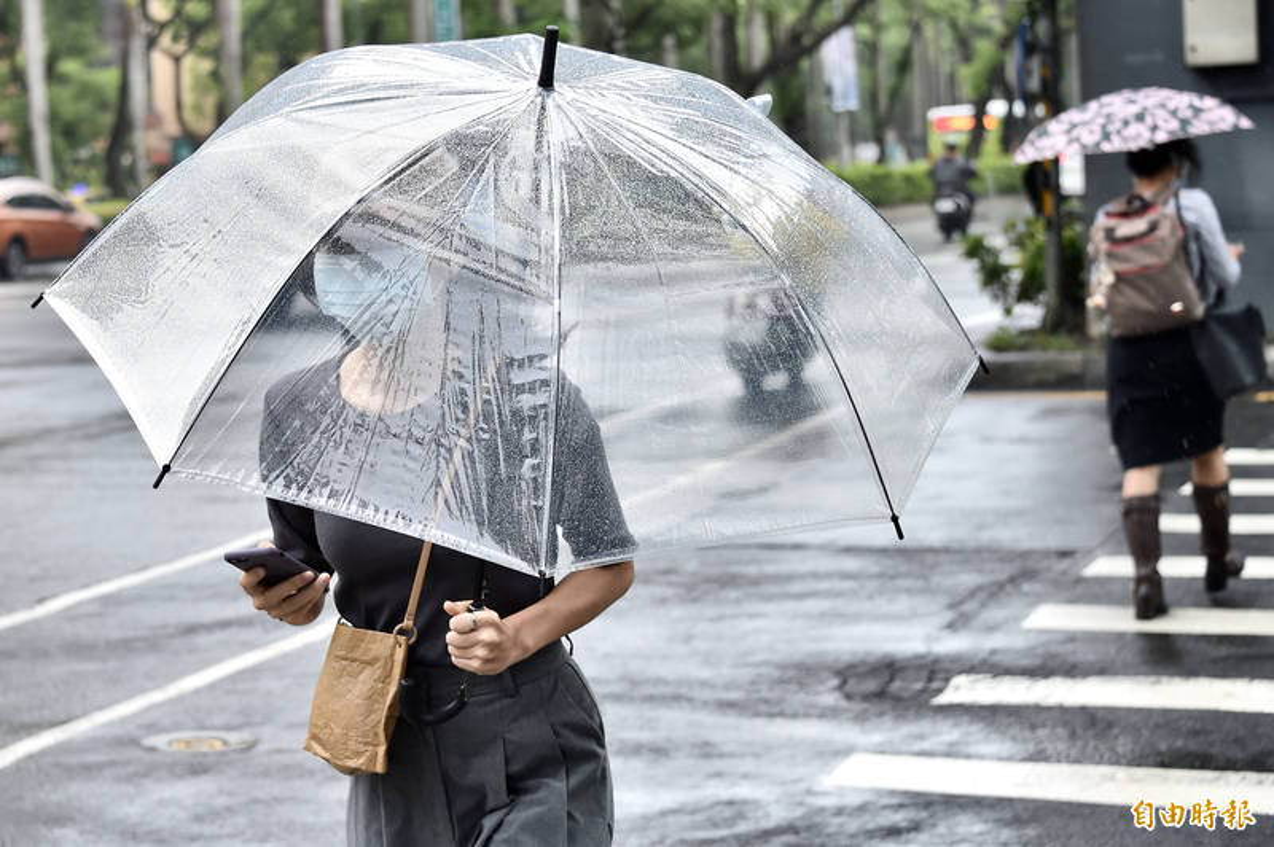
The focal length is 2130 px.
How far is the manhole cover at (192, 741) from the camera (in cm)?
677.3
